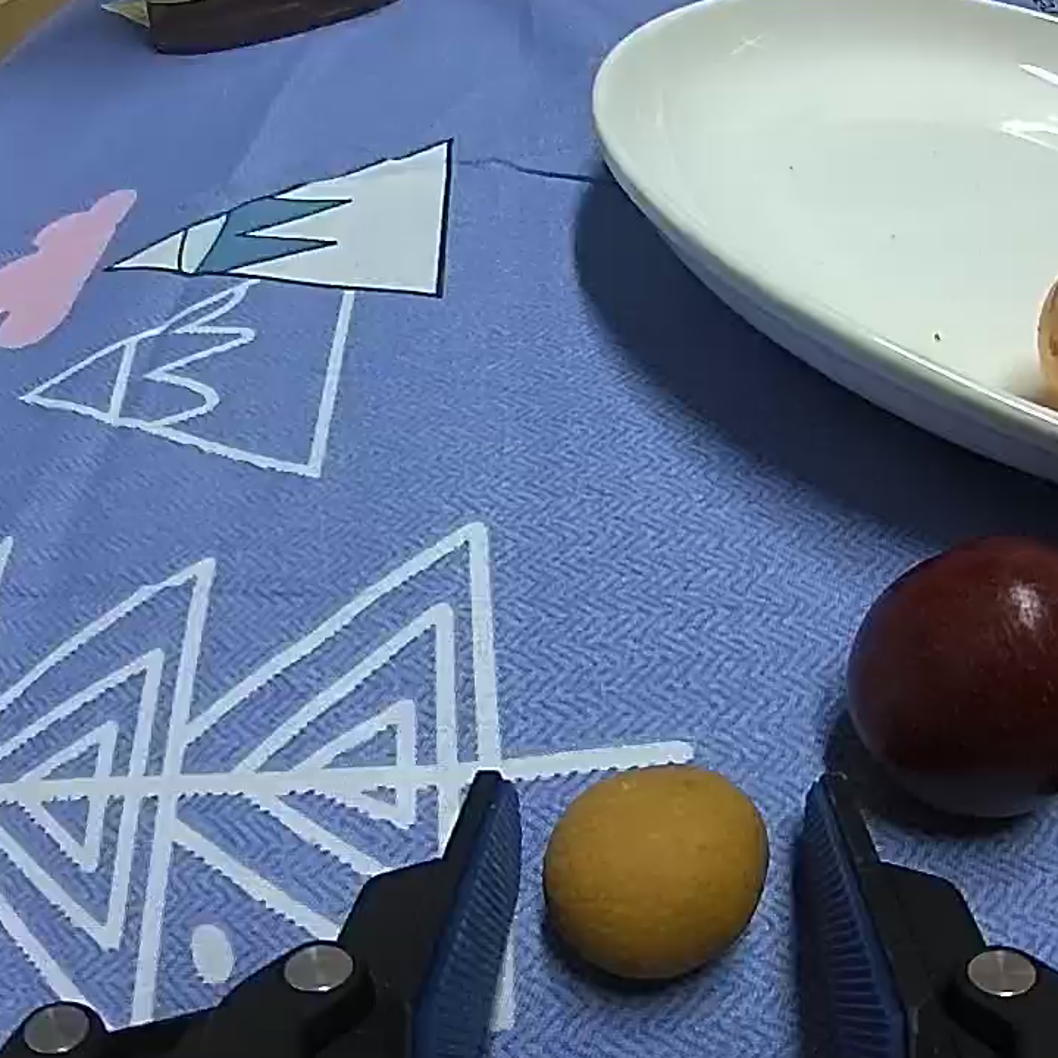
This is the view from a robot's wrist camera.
Assuming x increases rightward, does the large round white ceramic plate located at (x=876, y=165) have a smaller x-coordinate than the image's centre pixel?
No
Suppose you trimmed away the left half of the picture. Would most of the large round white ceramic plate located at (x=876, y=165) remain?
Yes
